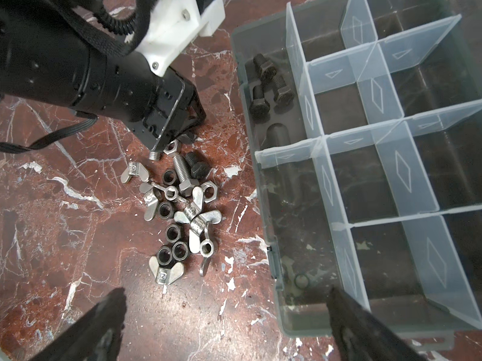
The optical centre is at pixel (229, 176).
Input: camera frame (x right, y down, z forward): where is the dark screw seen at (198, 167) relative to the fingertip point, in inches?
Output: (-1.2, -2.6, 5.9)
